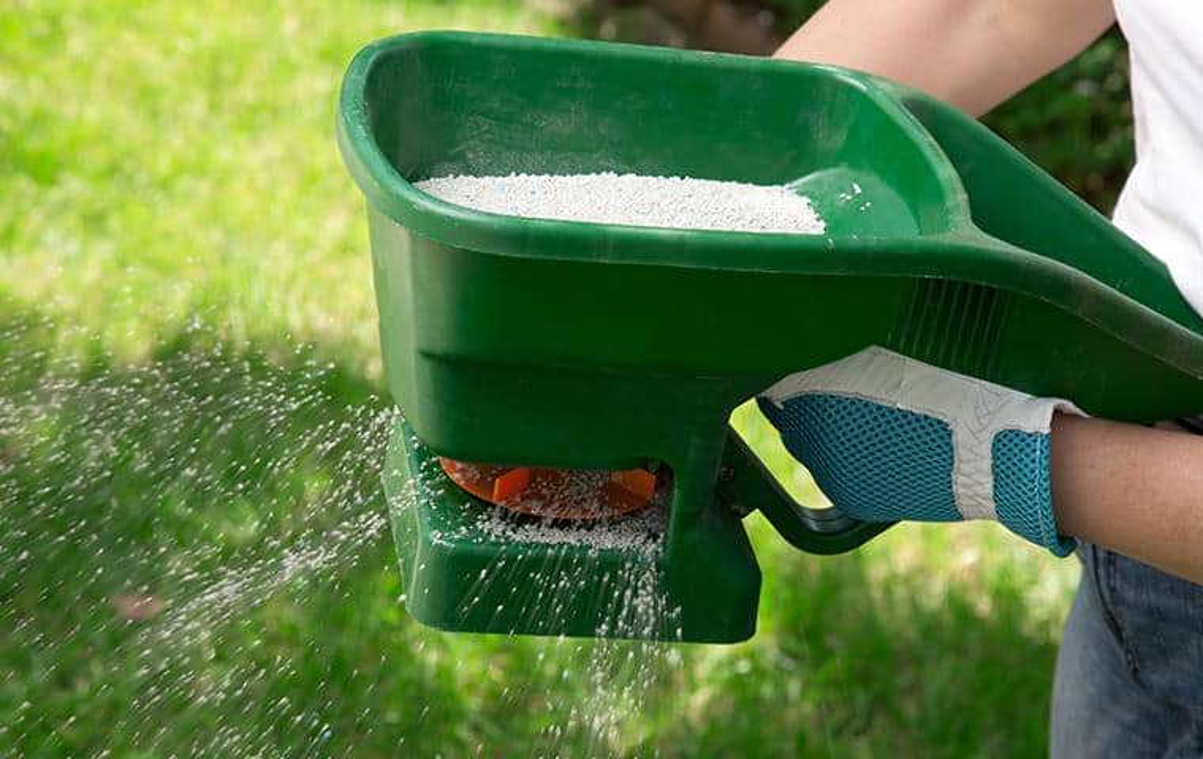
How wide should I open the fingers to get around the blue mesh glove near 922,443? 0.08 m
